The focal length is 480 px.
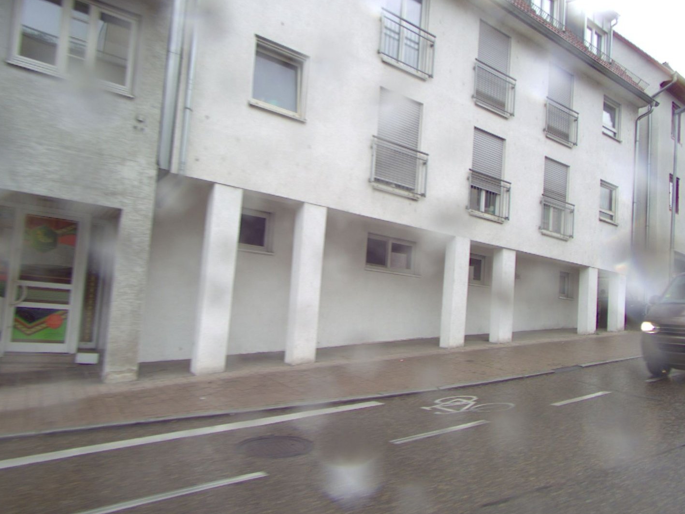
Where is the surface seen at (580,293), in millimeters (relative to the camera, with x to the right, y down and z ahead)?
(7545, 1141, 15573)

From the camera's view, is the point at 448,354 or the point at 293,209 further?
the point at 293,209

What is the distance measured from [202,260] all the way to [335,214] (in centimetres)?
435

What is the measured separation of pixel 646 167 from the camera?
18550 millimetres

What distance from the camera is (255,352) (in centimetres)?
1027

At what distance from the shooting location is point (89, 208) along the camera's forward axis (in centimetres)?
922

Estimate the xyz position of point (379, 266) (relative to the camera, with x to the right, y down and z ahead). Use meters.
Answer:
(0.96, 0.24, 12.52)

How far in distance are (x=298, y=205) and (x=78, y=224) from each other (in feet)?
13.8

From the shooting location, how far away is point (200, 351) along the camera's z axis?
8.03m

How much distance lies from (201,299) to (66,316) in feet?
9.17

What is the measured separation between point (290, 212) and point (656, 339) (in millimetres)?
7611

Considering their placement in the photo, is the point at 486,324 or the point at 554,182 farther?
the point at 554,182

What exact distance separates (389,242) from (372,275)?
2.96 m

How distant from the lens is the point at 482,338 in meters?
12.4

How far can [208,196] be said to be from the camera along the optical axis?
8351mm

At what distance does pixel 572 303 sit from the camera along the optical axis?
18.0m

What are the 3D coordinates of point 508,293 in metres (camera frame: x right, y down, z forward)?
(4.48, 0.96, 13.18)

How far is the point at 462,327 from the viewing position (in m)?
14.4

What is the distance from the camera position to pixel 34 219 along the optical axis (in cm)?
838

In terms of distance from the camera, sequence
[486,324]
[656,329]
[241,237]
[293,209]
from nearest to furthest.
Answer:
1. [656,329]
2. [293,209]
3. [241,237]
4. [486,324]

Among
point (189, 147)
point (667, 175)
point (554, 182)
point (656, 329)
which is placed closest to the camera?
point (189, 147)

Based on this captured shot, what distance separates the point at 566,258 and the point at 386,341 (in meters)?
6.84

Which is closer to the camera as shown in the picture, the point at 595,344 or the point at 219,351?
the point at 219,351
